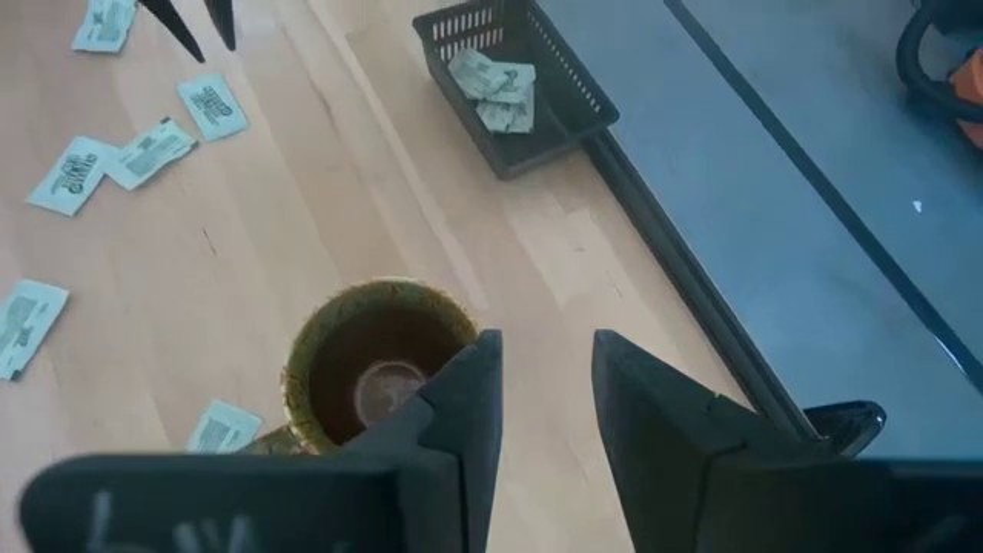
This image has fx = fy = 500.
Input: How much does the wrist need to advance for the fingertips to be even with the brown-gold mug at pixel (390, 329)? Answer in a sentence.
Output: Projected onto the approach axis, the distance from the fingertips to the brown-gold mug at pixel (390, 329) comes to 174 mm.
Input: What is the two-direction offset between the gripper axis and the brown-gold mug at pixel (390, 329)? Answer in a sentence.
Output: To center the brown-gold mug at pixel (390, 329) on the tool axis, the gripper moves 70 mm to the left and 83 mm down.
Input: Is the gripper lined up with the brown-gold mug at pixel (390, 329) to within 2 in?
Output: No
